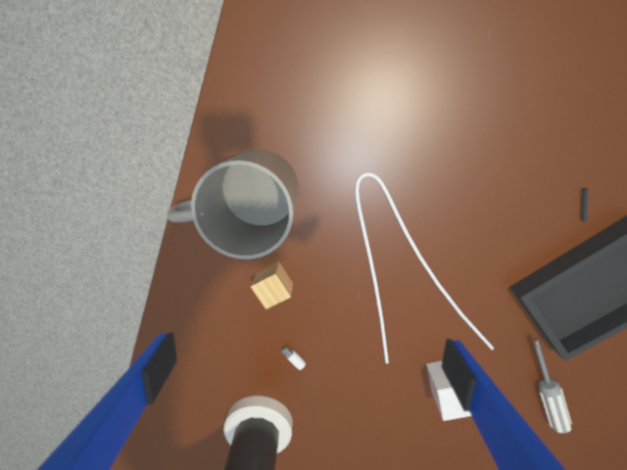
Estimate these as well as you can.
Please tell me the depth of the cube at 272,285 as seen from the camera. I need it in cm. 36.5 cm
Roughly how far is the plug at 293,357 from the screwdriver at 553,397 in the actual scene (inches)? 12.7 in
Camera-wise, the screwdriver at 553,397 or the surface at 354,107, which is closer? the surface at 354,107
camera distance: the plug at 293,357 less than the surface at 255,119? no
